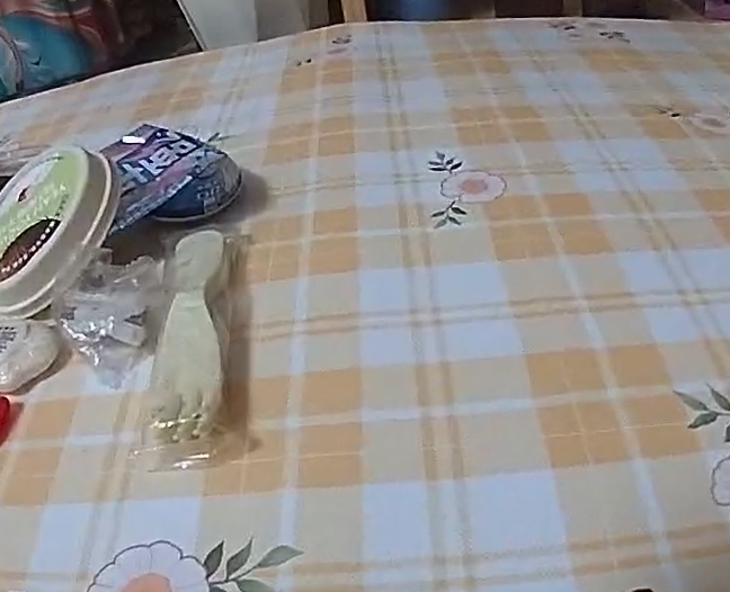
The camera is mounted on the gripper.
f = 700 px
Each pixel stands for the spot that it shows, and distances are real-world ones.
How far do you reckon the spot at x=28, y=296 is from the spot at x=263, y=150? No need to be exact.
approx. 161 millimetres
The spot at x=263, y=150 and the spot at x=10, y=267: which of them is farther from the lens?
the spot at x=263, y=150
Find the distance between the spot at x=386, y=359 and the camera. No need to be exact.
approx. 239 millimetres
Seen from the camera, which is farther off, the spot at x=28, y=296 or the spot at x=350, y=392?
the spot at x=28, y=296
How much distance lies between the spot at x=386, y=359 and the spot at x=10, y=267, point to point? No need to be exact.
approx. 170 millimetres
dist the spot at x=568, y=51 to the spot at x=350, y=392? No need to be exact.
approx. 356 millimetres
